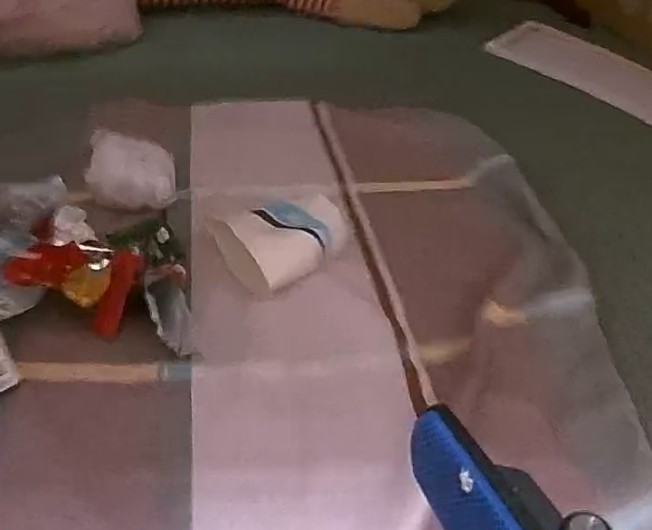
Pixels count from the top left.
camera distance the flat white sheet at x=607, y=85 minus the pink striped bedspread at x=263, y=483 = 0.674 m
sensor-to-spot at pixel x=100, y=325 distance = 0.352 m
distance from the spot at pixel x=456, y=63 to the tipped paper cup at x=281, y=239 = 0.642 m
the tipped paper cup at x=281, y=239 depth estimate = 0.405 m
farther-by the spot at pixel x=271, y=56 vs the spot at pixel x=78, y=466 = 0.522 m
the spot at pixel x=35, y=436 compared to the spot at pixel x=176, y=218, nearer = the spot at pixel x=35, y=436
